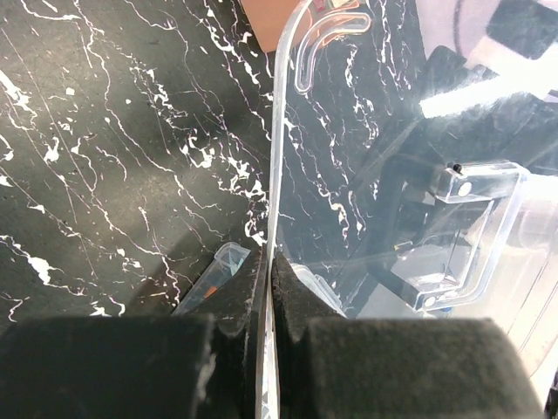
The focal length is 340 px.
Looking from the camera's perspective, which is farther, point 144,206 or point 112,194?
point 144,206

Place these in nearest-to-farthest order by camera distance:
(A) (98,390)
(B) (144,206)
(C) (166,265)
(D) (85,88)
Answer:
(A) (98,390) → (D) (85,88) → (B) (144,206) → (C) (166,265)

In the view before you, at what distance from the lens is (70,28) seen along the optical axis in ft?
0.924

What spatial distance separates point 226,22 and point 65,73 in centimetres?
17.9

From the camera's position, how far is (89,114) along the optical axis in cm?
30.2

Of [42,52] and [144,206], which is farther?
[144,206]

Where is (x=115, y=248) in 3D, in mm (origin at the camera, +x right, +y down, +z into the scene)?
(-155, 36, 337)

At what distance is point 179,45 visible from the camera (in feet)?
1.133

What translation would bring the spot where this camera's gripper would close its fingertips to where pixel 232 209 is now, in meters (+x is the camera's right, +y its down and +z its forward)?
(-0.048, -0.021, 0.277)

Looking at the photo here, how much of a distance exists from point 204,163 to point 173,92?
0.266 feet

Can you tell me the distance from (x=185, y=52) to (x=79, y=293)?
260 mm

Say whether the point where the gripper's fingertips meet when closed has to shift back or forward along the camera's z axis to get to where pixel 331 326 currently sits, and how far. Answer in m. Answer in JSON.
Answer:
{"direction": "back", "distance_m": 0.116}

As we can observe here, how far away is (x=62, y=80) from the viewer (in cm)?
28.4

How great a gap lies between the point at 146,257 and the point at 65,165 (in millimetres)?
120

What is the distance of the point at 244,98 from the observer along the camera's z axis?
41.0 cm

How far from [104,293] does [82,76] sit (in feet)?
0.666

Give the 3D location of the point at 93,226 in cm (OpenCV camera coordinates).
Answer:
(-16.8, 1.4, 32.0)

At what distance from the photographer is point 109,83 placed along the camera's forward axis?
0.308m

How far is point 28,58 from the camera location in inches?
10.50

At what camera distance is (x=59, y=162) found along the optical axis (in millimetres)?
293

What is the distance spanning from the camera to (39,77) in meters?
0.273

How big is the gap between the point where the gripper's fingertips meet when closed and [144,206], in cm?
24.0

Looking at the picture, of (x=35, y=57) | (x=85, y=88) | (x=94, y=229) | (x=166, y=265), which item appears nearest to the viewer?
(x=35, y=57)

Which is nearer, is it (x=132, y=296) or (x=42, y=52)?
(x=42, y=52)

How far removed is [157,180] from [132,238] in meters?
0.065

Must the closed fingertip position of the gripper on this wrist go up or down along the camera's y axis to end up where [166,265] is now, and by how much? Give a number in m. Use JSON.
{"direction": "down", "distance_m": 0.041}

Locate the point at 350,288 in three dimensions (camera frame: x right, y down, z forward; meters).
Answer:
(0.038, 0.037, 0.166)
